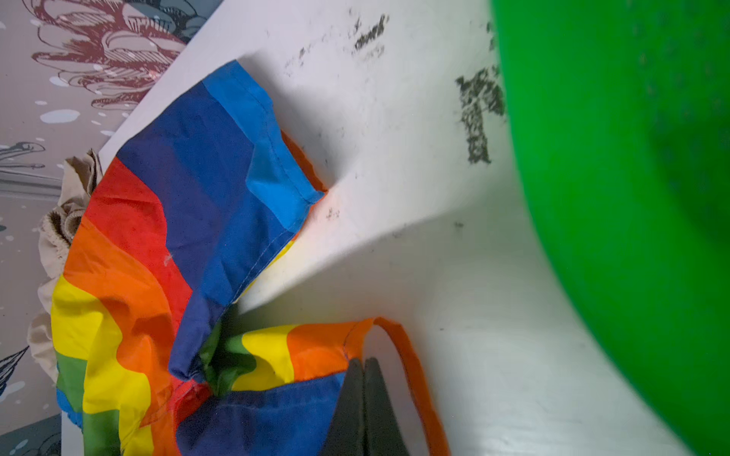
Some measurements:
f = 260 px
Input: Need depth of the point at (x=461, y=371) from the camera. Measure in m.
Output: 0.131 meters.
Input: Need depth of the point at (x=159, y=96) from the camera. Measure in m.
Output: 0.338 meters.
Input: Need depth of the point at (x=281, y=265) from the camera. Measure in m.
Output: 0.202 meters.
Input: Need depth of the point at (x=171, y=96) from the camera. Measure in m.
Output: 0.319 meters.
